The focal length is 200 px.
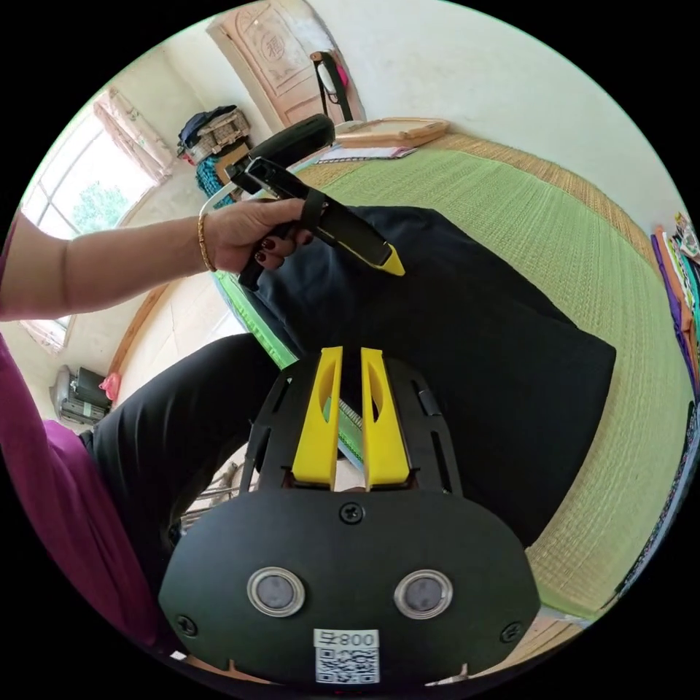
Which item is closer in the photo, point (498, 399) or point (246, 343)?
point (498, 399)

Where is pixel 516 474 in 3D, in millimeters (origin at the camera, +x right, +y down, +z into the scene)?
(172, 123, 153)

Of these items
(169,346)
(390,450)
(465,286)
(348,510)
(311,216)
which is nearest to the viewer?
(348,510)

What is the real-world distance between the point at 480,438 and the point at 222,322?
1.674 metres

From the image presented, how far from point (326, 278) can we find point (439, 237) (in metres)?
0.198

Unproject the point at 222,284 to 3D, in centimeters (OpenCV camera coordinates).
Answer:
(-30.1, -16.6, 39.7)

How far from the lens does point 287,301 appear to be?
0.958 ft

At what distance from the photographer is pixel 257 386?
309mm

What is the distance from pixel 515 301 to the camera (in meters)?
0.217

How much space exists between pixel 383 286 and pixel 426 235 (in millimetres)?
134

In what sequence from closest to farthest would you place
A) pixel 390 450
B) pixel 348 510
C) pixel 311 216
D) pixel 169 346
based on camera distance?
pixel 348 510, pixel 390 450, pixel 311 216, pixel 169 346

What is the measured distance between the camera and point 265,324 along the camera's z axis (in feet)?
0.961

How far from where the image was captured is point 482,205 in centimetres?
30.7

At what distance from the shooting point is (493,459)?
0.167 m

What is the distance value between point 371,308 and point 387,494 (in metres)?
0.234

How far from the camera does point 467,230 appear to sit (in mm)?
291

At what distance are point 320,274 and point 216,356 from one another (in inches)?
8.31

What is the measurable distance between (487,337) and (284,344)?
10.19 inches

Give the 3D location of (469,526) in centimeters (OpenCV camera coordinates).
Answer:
(3.2, 4.6, 3.9)

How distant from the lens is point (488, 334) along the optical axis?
21.2 cm

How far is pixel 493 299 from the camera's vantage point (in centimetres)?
22.6

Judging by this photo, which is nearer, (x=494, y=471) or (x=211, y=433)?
(x=494, y=471)

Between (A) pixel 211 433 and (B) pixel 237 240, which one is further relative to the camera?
(A) pixel 211 433
